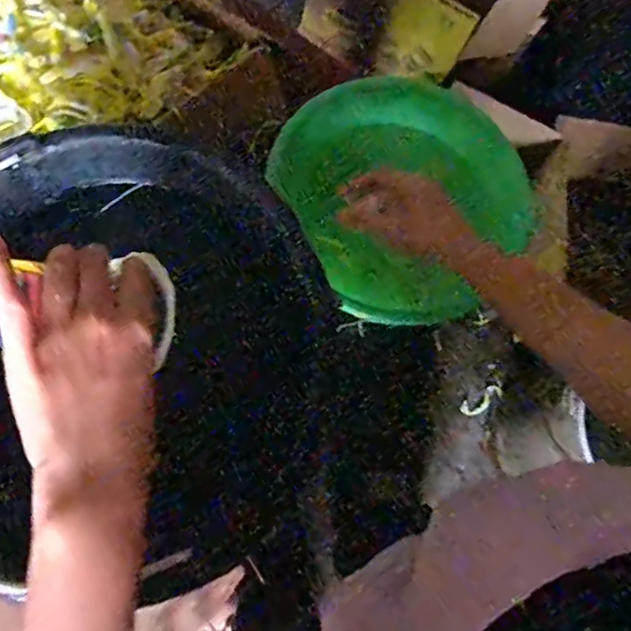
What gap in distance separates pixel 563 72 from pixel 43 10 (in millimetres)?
1106

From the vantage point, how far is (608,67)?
1.230 meters

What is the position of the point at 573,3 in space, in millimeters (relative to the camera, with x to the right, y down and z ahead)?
(481, -593, 1178)

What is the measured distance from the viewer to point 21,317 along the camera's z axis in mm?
269

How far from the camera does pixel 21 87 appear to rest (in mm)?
499

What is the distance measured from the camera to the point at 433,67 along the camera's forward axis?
1260 mm

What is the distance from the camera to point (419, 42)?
4.088 ft

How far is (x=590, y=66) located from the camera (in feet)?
4.081

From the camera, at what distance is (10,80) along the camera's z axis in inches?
19.49

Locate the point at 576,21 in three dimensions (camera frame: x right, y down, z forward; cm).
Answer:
(49.1, -56.4, 119.4)

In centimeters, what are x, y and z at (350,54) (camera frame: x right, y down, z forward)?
(7.7, -58.6, 136.3)

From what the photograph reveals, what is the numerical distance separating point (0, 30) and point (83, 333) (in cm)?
37.3

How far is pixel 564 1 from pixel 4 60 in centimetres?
108.5

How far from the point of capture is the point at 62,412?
0.269 meters

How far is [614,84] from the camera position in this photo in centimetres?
124.9
